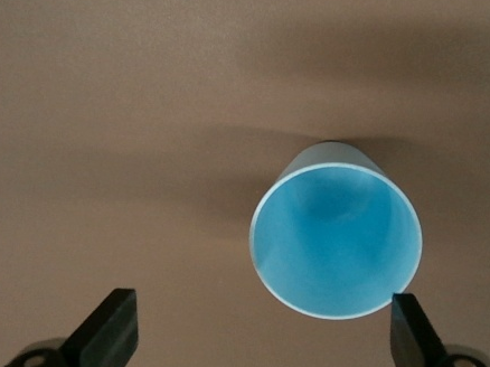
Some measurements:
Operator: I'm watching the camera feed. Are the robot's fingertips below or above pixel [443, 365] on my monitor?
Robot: above
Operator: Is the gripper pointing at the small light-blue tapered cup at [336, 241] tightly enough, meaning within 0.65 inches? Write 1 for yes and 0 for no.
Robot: 0
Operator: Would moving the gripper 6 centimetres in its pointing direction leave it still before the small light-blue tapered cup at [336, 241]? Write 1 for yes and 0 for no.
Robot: 1
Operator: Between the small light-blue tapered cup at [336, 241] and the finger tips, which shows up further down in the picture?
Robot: the finger tips
